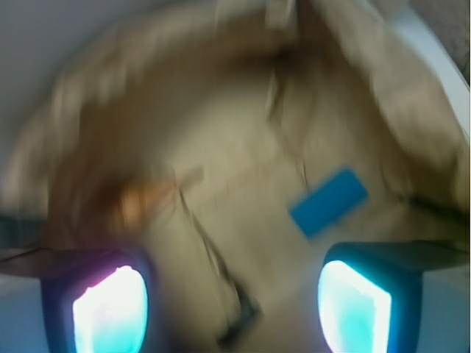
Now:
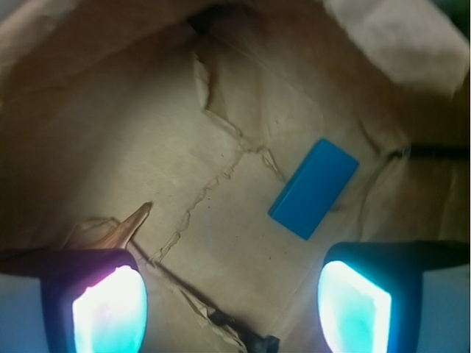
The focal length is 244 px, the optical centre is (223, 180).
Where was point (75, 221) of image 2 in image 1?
[143, 162]
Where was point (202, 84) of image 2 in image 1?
[271, 93]
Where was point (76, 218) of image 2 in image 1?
[145, 160]
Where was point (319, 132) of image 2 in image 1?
[346, 158]
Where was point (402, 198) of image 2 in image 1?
[392, 230]
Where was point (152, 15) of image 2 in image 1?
[258, 40]
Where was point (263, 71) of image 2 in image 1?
[319, 98]
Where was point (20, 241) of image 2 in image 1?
[101, 162]
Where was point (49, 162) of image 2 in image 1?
[143, 113]
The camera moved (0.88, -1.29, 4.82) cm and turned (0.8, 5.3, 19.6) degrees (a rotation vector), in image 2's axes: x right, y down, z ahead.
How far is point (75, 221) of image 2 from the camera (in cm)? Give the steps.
Same point in image 1: (143, 162)
Lens distortion: too large to triangulate
Depth: about 15.9 cm
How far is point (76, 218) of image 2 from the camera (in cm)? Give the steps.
Same point in image 1: (145, 160)
Lens distortion: too large to triangulate
Depth: about 15.9 cm
